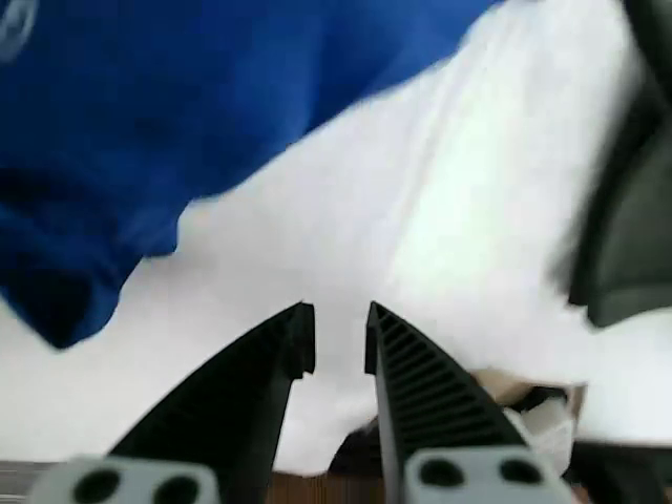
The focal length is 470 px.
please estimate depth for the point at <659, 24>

Depth: 14.6 centimeters.

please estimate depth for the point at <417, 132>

Depth: 15.8 centimeters.

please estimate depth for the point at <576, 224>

Depth: 19.1 centimeters.

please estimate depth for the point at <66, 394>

Depth: 20.9 centimeters.

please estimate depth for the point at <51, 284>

Depth: 11.7 centimeters.

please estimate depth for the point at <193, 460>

Depth: 8.0 centimeters.

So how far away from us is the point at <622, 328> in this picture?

23.3 centimeters or so.

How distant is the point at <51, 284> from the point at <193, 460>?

~6.5 centimeters

